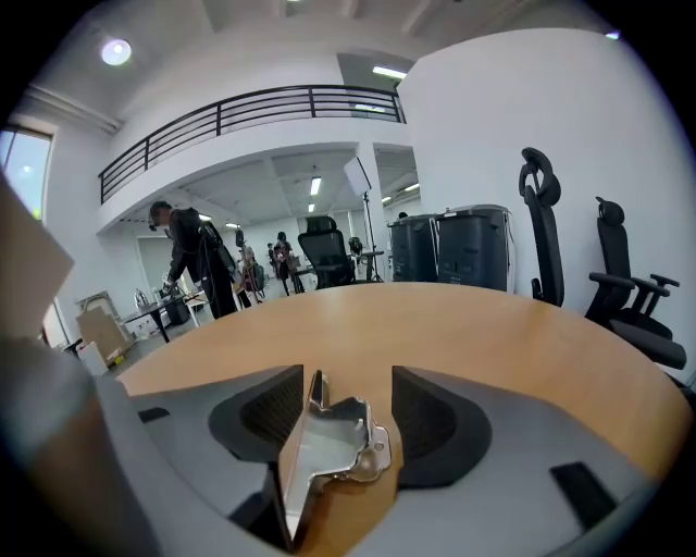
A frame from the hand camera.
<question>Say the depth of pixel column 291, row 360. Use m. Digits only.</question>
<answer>0.25</answer>
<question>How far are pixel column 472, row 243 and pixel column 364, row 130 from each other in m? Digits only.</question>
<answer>2.43</answer>
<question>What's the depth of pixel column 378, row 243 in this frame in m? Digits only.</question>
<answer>2.40</answer>
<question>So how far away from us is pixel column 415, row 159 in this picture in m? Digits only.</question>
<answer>2.34</answer>
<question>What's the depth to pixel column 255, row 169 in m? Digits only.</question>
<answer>2.46</answer>
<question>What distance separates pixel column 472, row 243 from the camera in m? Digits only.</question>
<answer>1.14</answer>
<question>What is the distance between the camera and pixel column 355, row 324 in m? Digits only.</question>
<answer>0.34</answer>
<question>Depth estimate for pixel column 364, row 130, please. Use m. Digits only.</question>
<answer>2.07</answer>
